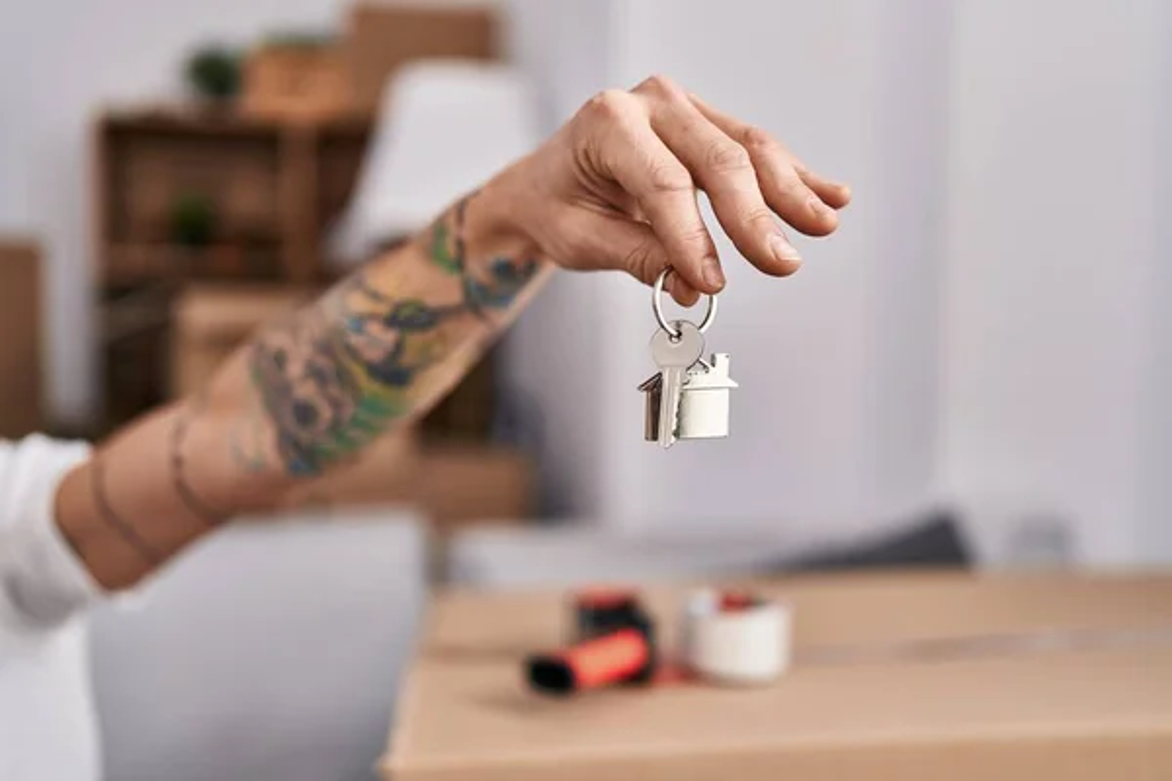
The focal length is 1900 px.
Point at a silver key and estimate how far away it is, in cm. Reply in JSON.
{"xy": [674, 371], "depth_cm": 92.2}
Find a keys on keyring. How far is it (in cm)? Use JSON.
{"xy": [684, 381], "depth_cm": 92.4}
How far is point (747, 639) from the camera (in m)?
1.279
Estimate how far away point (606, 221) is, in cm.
109.0
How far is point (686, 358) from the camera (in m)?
0.929
